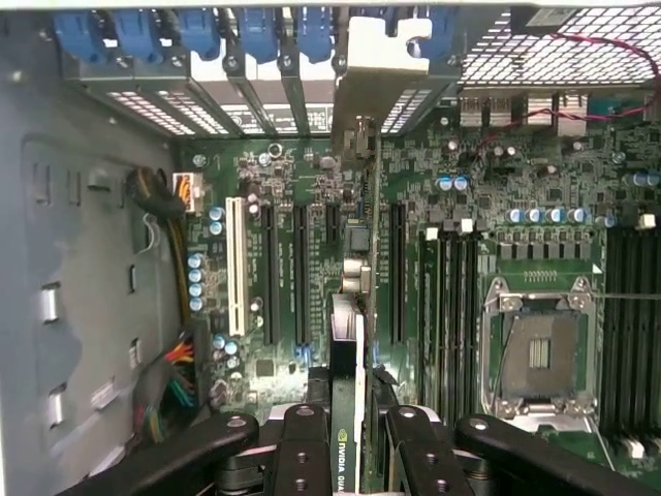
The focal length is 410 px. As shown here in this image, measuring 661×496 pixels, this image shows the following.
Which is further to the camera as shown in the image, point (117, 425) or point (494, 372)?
point (494, 372)

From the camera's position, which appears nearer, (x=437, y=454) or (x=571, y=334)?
(x=437, y=454)

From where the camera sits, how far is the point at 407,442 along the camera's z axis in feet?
0.29

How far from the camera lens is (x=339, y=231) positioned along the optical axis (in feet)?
0.85

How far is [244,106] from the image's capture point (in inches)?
7.57

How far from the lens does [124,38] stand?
0.14m

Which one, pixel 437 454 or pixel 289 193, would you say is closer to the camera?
pixel 437 454

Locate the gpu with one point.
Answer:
(347, 341)

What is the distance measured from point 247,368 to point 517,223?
0.655 feet

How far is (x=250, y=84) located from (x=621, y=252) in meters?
0.25

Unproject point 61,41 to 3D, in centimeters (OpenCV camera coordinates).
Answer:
(-9.1, -7.2, 13.6)

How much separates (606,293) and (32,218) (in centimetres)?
31.3

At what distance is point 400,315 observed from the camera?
26.5 cm

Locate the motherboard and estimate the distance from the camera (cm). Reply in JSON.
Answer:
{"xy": [311, 196], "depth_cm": 26.1}

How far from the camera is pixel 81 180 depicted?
16.3cm

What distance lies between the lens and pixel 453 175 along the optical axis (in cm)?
26.0

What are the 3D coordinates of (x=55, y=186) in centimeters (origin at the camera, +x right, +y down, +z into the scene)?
(-10.1, -2.4, 14.8)

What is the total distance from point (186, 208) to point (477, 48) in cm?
17.2

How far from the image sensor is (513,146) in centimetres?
25.7
